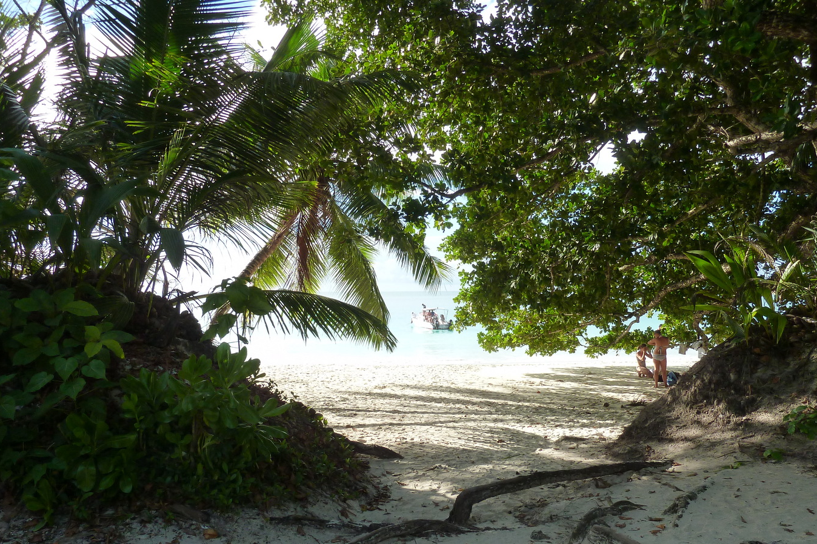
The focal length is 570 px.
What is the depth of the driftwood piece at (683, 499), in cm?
378.5
